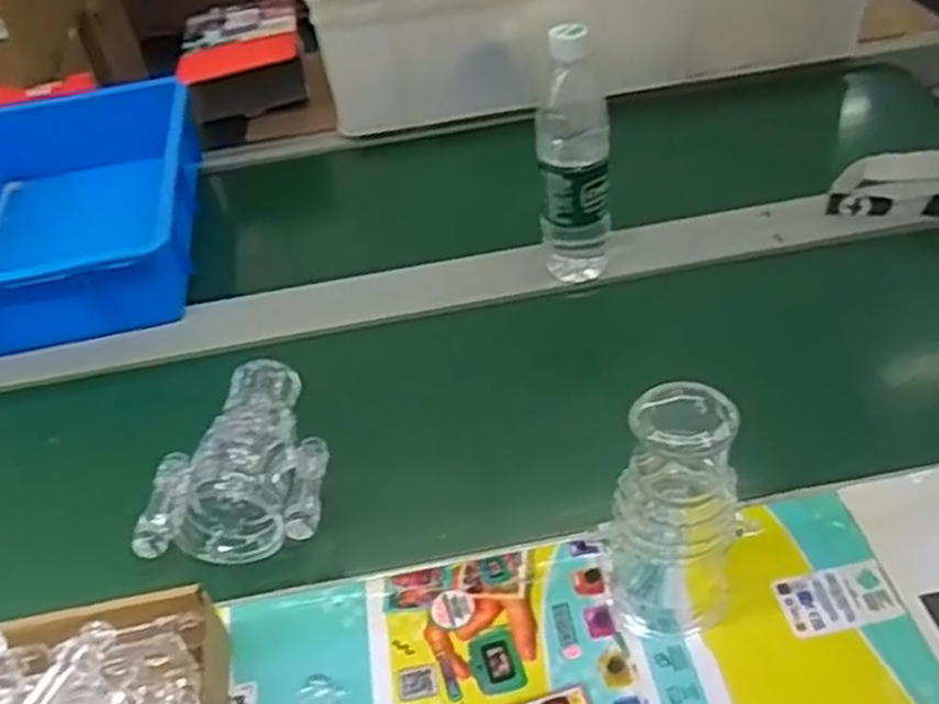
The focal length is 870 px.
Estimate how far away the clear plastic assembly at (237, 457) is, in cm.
67.2
